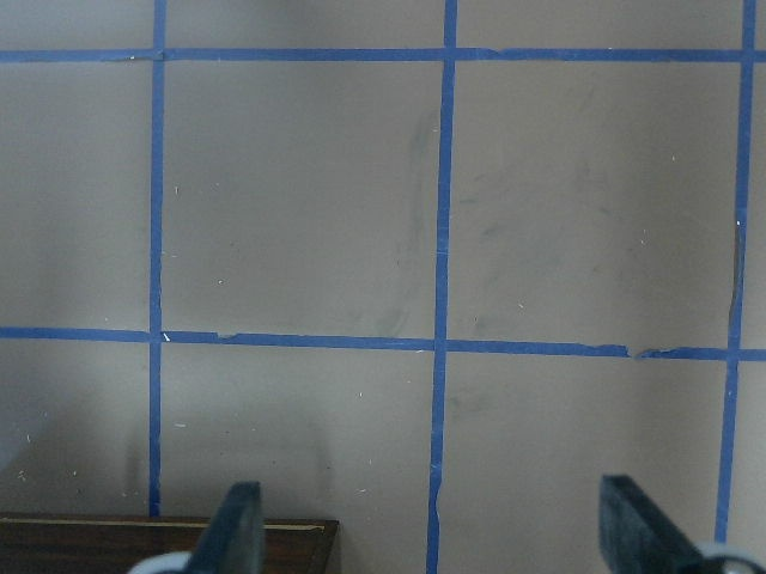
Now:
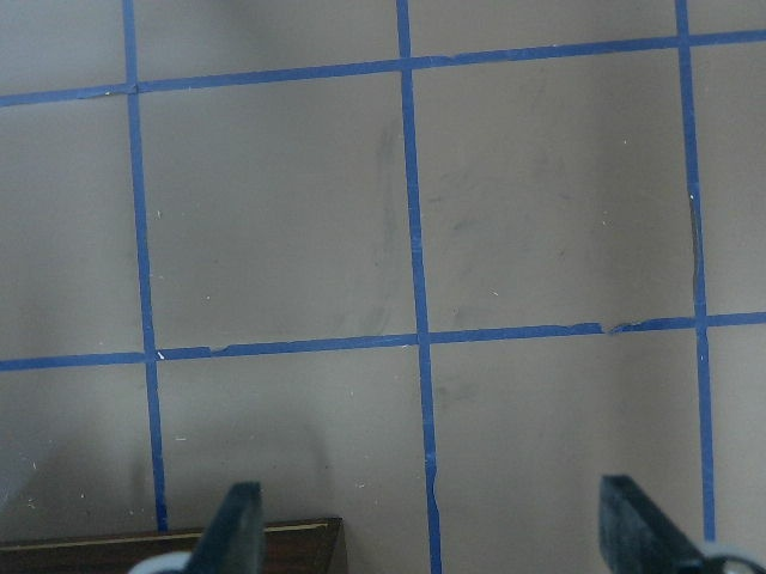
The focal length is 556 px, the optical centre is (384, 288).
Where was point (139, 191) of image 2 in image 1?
[157, 164]
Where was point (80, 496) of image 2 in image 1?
[72, 474]
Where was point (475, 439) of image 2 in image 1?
[484, 454]
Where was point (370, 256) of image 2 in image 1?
[393, 254]
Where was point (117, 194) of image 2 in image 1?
[134, 165]
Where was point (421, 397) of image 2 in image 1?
[433, 406]
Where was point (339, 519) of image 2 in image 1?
[336, 523]
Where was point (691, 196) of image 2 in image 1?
[737, 222]
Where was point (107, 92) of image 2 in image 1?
[131, 57]
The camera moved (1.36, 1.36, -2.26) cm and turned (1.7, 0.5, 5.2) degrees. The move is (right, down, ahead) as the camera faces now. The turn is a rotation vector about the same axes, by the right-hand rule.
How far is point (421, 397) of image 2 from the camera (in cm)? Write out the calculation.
Same point in image 1: (433, 406)
Lens distortion: small
Corrected for the turn = (433, 406) rotated by (-1.7, -0.5, -5.2) degrees = (440, 418)
Disparity in y = 418 - 397 = 21 px
Pixels from centre = 418 - 288 = 130 px
Depth = (focal length * move down - pixels from centre * move ahead) / disparity = (556 * 1.36 - 130 * (-2.26)) / 21 = (756.16 - (-293.8)) / 21 = 1049.96 / 21 = 50.0 cm
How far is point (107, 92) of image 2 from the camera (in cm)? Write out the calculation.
Same point in image 1: (131, 57)
Lens distortion: small
Corrected for the turn = (131, 57) rotated by (-1.7, -0.5, -5.2) degrees = (109, 99)
Disparity in y = 99 - 92 = 7 px, too small to triangulate
Depth ~ 49.4 cm
